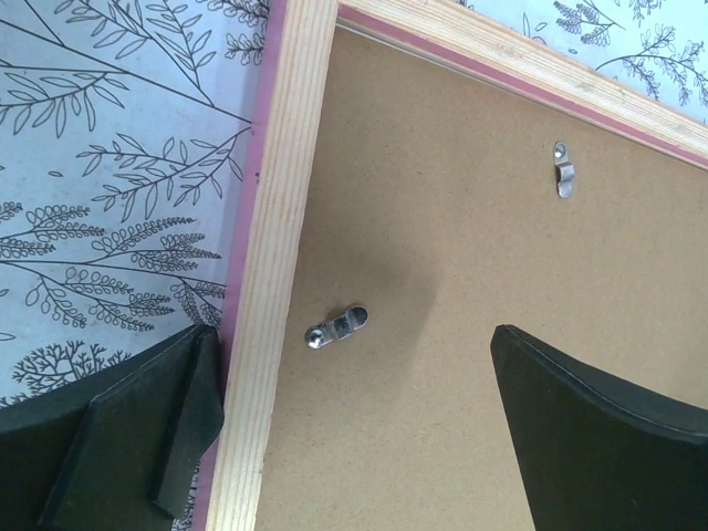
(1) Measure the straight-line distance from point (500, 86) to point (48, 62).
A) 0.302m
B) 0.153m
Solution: B)
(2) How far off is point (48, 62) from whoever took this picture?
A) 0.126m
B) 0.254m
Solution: A)
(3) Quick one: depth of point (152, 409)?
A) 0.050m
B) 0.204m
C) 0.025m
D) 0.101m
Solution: D)
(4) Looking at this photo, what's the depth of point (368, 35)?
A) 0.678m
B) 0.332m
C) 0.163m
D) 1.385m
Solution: C)
